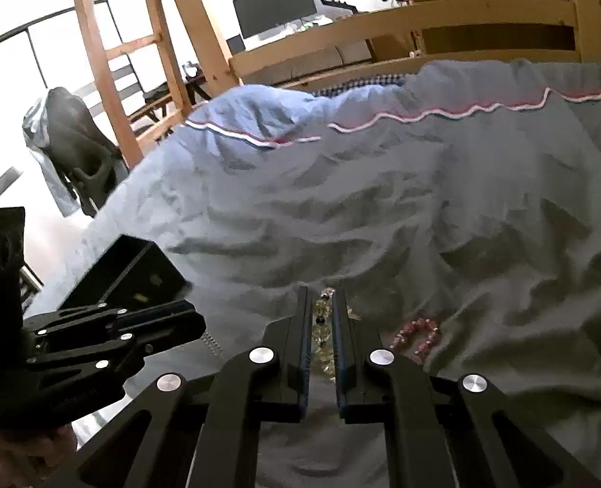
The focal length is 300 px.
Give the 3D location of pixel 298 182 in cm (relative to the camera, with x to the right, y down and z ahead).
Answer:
(-0.3, -7.9, 37.5)

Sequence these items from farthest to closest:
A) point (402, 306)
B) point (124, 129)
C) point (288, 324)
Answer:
1. point (124, 129)
2. point (402, 306)
3. point (288, 324)

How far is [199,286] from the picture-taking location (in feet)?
1.022

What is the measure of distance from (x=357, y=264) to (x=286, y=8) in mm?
1830

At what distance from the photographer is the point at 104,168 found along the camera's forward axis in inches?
47.56

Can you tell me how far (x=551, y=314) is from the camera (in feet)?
0.452

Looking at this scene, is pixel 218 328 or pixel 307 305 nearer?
pixel 307 305

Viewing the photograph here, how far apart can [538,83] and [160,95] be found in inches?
77.58

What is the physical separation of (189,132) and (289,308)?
43.7 centimetres

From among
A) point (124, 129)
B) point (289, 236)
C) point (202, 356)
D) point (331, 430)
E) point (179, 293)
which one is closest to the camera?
point (331, 430)

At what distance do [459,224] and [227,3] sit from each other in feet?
7.461

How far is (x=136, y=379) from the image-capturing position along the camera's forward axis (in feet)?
0.761

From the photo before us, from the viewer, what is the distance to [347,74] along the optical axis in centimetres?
67.5

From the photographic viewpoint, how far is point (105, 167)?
1.207m

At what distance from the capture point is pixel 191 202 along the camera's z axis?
0.426 meters

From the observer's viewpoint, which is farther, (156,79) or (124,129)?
(156,79)

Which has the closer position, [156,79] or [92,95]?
[92,95]

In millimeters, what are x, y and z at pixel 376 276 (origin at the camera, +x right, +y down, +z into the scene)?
(58, 25, 223)

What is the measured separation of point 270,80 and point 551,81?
1.885m

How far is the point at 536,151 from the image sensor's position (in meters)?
0.218

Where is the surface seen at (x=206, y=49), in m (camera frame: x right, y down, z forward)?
(-0.288, -0.558, 0.707)

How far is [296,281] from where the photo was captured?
26.7 centimetres

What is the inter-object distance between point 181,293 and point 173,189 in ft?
0.693
